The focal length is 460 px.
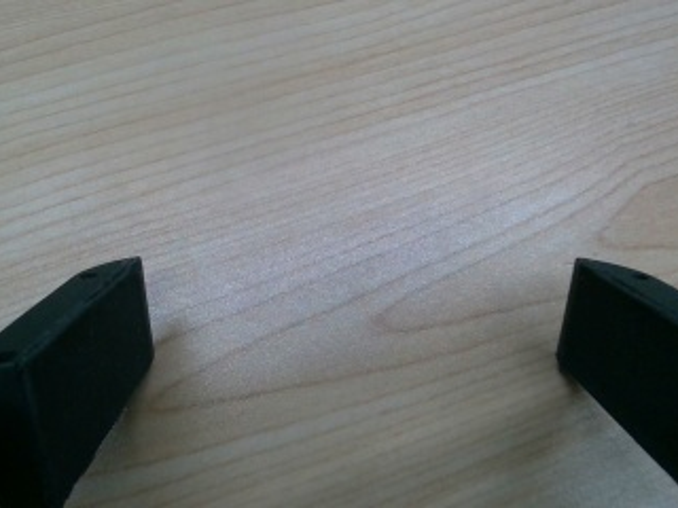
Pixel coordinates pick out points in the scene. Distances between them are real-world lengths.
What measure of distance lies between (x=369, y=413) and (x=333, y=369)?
12 millimetres

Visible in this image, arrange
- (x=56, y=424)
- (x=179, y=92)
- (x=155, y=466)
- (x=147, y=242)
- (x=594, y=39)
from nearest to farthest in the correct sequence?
1. (x=56, y=424)
2. (x=155, y=466)
3. (x=147, y=242)
4. (x=179, y=92)
5. (x=594, y=39)

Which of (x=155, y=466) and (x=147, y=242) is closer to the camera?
(x=155, y=466)

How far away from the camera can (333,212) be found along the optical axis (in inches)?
4.55

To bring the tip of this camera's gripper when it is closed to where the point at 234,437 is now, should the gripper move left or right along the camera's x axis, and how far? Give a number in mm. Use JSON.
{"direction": "left", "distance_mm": 23}

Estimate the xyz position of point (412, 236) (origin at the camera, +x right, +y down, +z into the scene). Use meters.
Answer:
(0.018, -0.004, 0.114)

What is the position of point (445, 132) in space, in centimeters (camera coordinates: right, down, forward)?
(3.0, -3.4, 13.0)

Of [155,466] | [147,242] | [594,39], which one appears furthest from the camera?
[594,39]

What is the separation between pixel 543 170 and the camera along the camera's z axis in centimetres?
12.6

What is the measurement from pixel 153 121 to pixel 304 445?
94 mm

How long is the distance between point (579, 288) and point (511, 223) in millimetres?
34

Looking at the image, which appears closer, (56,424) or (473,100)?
(56,424)

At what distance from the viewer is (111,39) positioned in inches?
5.50

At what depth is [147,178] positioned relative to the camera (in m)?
0.117

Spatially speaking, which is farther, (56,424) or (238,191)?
(238,191)

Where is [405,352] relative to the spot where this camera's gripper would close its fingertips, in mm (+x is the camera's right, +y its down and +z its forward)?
(12, 14, -13)

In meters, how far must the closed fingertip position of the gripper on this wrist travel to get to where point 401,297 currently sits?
0.014

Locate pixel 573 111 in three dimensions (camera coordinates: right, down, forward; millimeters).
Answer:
(67, -41, 137)

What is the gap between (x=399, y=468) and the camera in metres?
0.090

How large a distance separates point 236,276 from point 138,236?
0.088ft

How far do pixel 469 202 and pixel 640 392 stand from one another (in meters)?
0.059

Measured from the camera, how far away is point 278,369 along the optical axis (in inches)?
3.82

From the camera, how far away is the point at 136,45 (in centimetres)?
13.9

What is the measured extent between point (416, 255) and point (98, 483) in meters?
0.083

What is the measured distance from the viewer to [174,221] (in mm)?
112

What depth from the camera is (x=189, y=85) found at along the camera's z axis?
13.3 centimetres

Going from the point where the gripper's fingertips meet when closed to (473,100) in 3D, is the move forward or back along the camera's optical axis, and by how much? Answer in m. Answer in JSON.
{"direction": "forward", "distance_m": 0.022}
